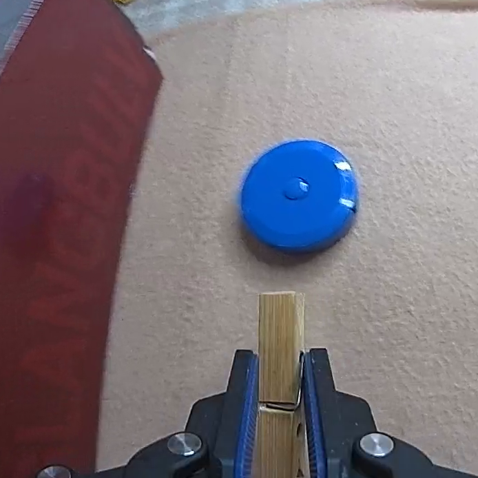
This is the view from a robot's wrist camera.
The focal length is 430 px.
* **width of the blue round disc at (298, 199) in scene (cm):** 4.9
